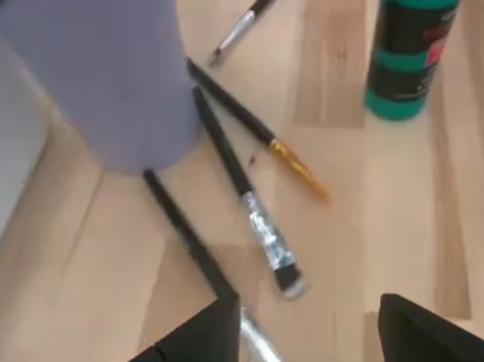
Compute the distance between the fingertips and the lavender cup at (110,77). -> 11.9 cm.
